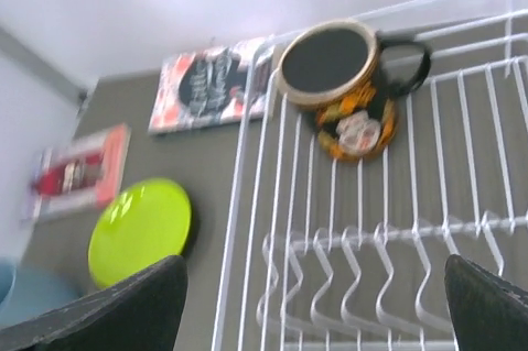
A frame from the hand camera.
more distant of the pale blue cup / the mug at x=332, y=76 - The pale blue cup.
the mug at x=332, y=76 width (real) - 133 mm.
the lime-green plate distance from viewpoint - 566 mm.
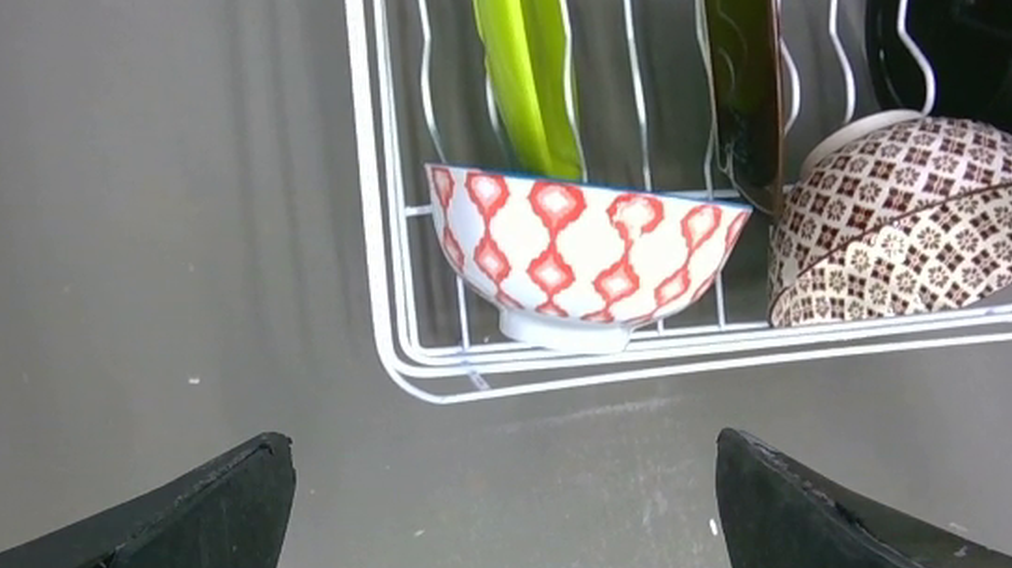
more distant of the dish rack / the red-patterned bowl at x=580, y=265 - The dish rack.
the beige patterned bowl at x=916, y=215 distance from viewpoint - 259 mm.
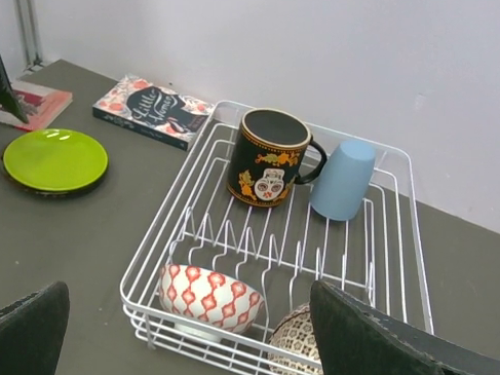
more distant of the beige patterned bowl at x=294, y=336 / the lime-green plate - The lime-green plate.
the black mug distance from viewpoint - 548 mm.
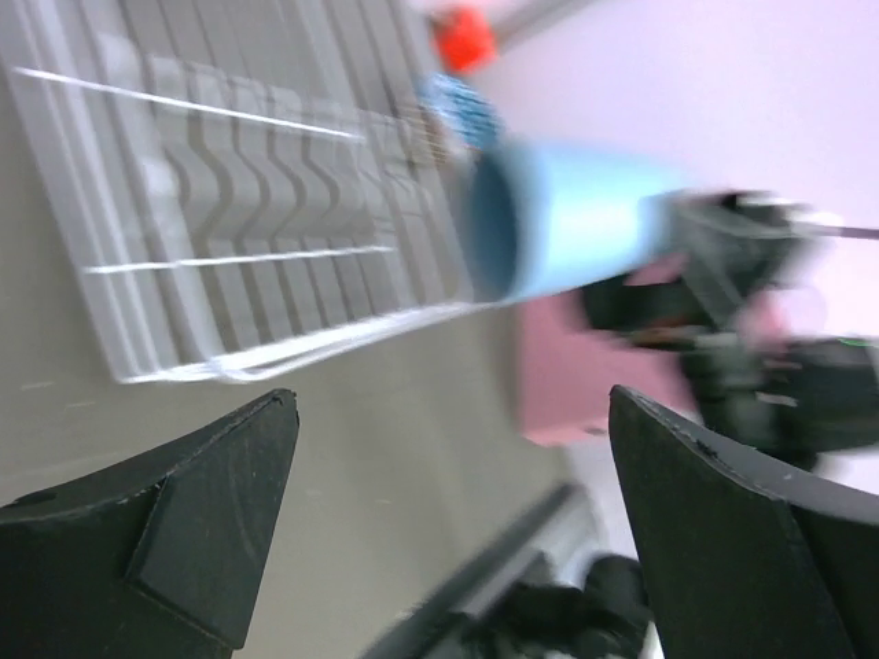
the pale blue cup distance from viewpoint - 222 mm.
